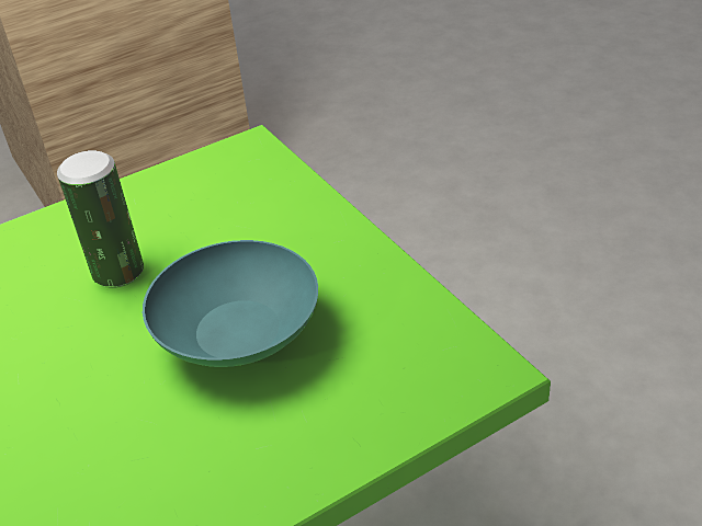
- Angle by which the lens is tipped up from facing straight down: 50 deg
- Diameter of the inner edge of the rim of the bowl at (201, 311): 154 mm
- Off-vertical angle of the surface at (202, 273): 42 deg
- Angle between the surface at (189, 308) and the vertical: 53 deg
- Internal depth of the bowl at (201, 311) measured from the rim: 42 mm
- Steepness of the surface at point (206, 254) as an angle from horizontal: 68 deg
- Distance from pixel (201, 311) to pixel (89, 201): 145 mm
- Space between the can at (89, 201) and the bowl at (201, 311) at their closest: 58 mm
